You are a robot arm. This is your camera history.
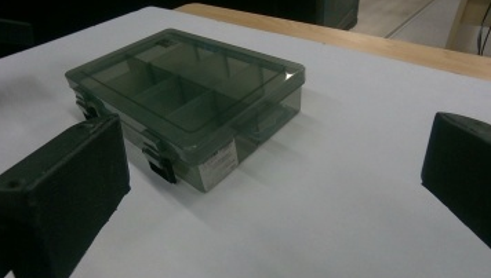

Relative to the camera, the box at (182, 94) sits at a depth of 26 centimetres.
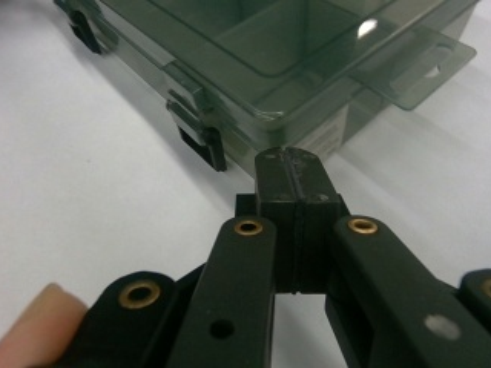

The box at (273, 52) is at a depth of 11 centimetres.
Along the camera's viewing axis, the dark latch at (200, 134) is 12 centimetres out.
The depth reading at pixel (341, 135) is 13 centimetres.
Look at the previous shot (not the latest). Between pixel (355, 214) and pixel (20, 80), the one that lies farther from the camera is pixel (20, 80).
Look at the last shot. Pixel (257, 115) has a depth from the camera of 10 centimetres.
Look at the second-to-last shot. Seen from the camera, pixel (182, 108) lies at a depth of 23 centimetres.
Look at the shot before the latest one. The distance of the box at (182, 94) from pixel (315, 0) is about 139 centimetres.
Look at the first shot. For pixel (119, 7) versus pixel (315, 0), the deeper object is pixel (315, 0).
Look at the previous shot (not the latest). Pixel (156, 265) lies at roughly 18 centimetres from the camera.
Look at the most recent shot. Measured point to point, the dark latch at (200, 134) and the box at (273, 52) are 4 centimetres apart.
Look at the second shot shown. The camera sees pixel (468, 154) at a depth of 13 centimetres.
